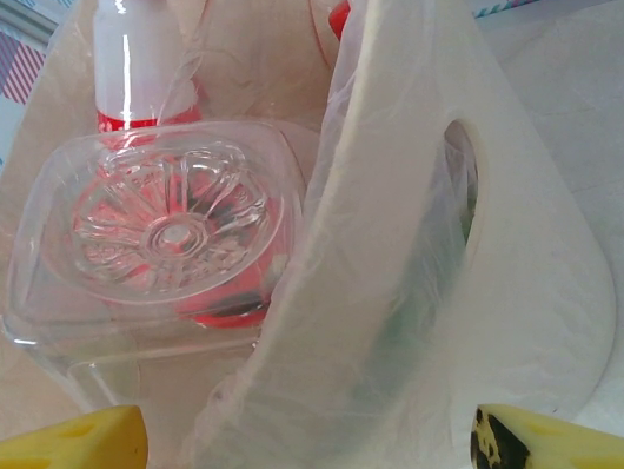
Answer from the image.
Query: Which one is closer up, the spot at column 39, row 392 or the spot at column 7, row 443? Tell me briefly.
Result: Going with the spot at column 7, row 443.
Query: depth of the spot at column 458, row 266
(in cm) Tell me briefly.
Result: 11.1 centimetres.
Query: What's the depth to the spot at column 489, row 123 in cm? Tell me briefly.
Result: Looks like 12.0 centimetres.
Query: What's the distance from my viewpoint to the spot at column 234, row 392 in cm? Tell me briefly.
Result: 7.6 centimetres from the camera.
